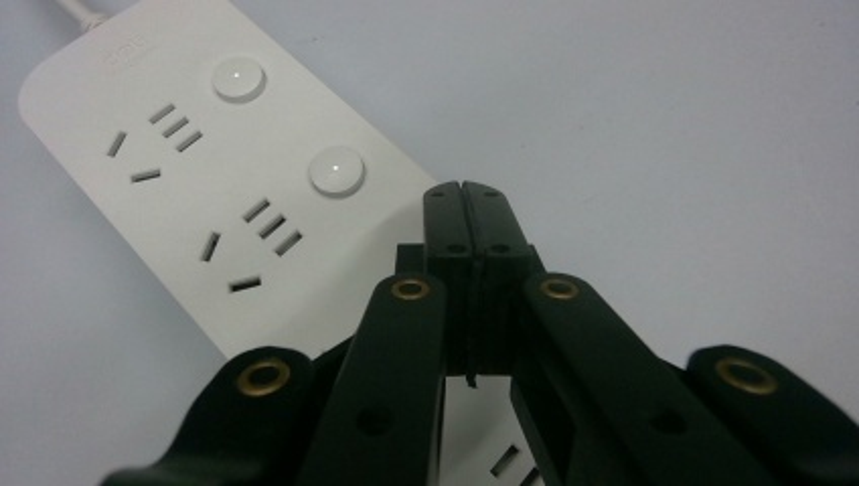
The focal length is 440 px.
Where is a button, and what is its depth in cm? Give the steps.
Position in the image: (337, 171)
Edges: (313, 180), (361, 164)
Size in pixels = sqrt((361 - 313)**2 + (180 - 164)**2) = 51 px
Real size ~ 1.3 cm
Distance from the camera = focal length * real size / size in pixels = 440 * 1.3 / 51 = 11.2 cm
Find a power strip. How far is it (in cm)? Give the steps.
Position in the image: (203, 191)
Edges: (139, 256), (316, 79)
Size in pixels = sqrt((316 - 139)**2 + (256 - 79)**2) = 250 px
Real size ~ 6.7 cm
Distance from the camera = focal length * real size / size in pixels = 440 * 6.7 / 250 = 11.8 cm
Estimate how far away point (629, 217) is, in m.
0.149
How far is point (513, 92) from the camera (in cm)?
16.5
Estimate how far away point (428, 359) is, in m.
0.060
